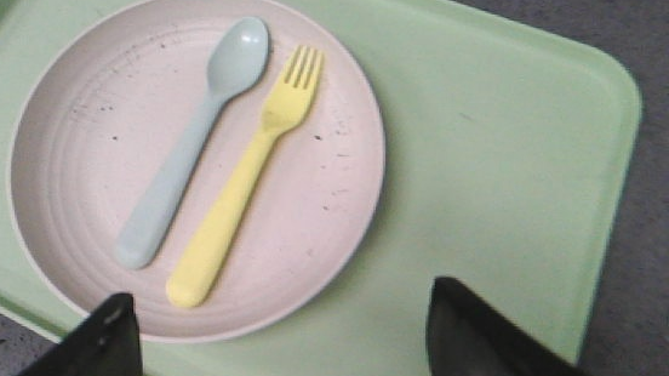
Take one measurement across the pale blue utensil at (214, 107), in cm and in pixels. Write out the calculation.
True span ~ 15.8 cm
Edges: (132, 268), (259, 20)
Span in pixels = sqrt((259 - 132)**2 + (268 - 20)**2) = 279 px
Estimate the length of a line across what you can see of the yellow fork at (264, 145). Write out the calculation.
True span ~ 16.1 cm
Edges: (178, 305), (316, 50)
Span in pixels = sqrt((316 - 178)**2 + (305 - 50)**2) = 290 px
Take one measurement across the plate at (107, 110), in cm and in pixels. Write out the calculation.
True span ~ 19.5 cm
Edges: (9, 166), (383, 166)
Span in pixels = 383 - 9 = 374 px
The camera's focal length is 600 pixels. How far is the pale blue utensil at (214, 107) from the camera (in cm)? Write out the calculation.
Depth = focal length * true span / span in pixels = 600 * 15.8 / 279 = 34.0 cm
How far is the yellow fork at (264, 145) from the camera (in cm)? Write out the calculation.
Depth = focal length * true span / span in pixels = 600 * 16.1 / 290 = 33.3 cm
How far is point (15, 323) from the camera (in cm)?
31.0
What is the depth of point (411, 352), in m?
0.293
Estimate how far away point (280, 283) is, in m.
0.301
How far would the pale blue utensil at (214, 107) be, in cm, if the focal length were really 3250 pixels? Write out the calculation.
Depth = focal length * true span / span in pixels = 3250 * 15.8 / 279 = 184.1 cm
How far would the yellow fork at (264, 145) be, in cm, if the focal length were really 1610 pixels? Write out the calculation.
Depth = focal length * true span / span in pixels = 1610 * 16.1 / 290 = 89.4 cm
